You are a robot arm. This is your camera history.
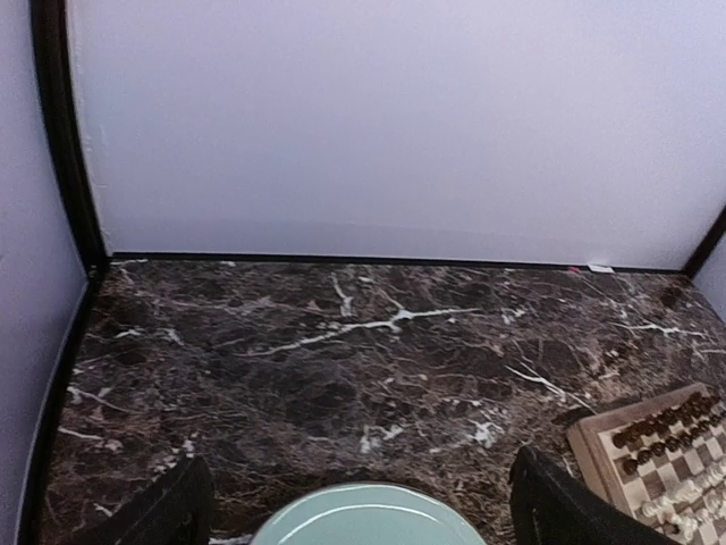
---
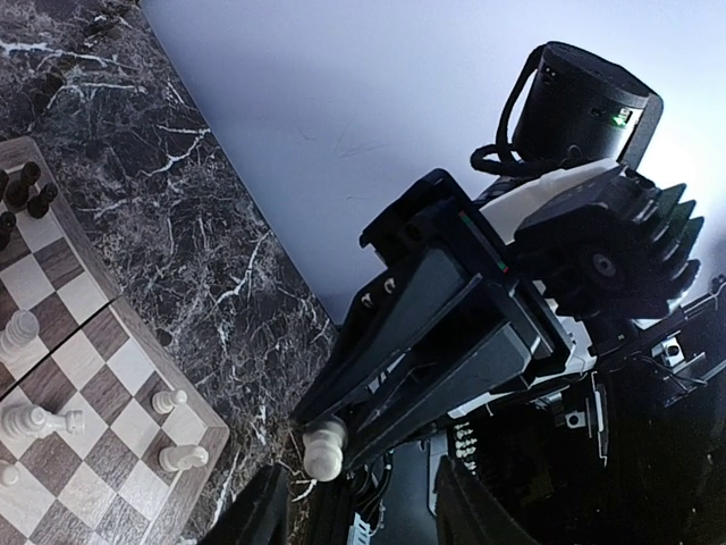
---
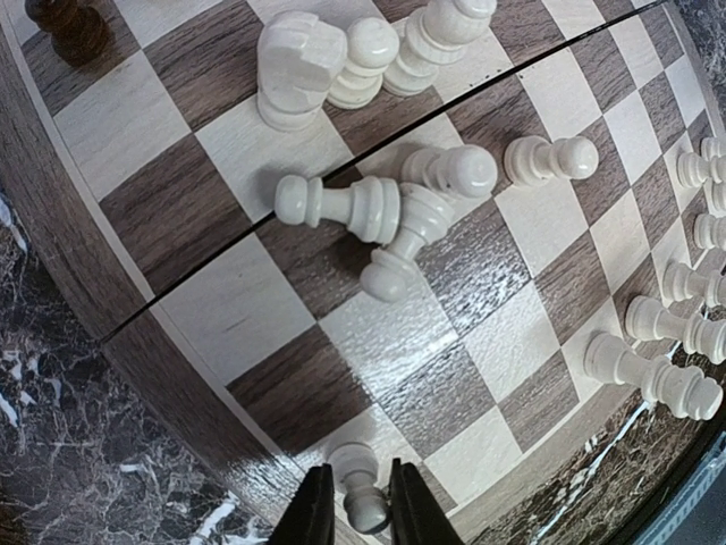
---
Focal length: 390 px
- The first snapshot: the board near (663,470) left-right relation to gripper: right
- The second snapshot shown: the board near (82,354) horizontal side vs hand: left
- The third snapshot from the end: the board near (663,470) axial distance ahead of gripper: 0.12 metres
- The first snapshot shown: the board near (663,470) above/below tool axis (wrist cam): 0.22 metres down
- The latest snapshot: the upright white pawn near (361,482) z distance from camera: 0.09 metres
